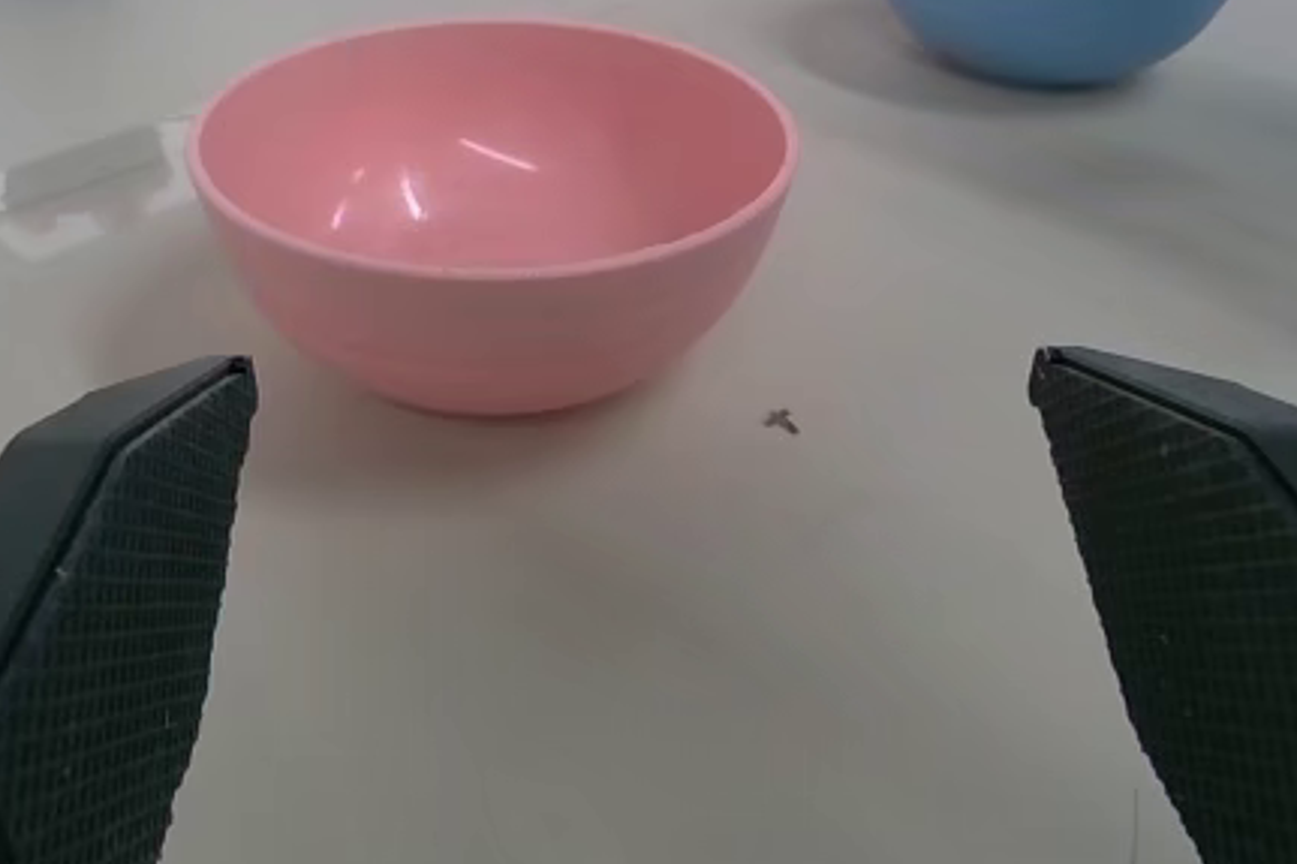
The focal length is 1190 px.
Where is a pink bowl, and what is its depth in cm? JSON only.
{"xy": [489, 215], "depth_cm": 32.6}
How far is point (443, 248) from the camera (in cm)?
31.3
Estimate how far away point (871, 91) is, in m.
0.427
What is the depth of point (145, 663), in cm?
7.7
